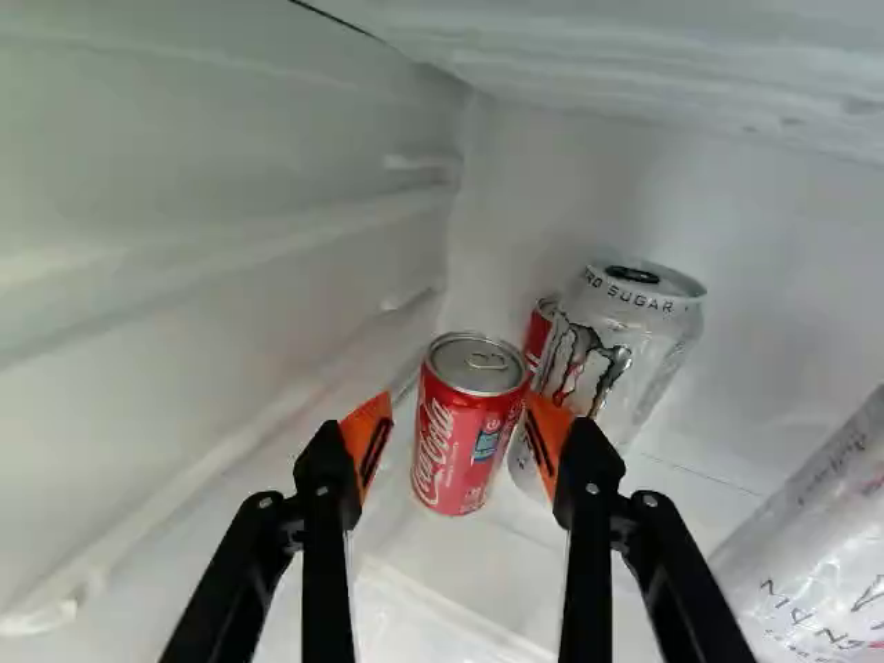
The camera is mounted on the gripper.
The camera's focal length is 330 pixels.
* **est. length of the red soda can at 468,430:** 10.3 cm.
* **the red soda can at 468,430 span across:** 4.9 cm.
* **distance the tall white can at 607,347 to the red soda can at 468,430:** 7.3 cm.
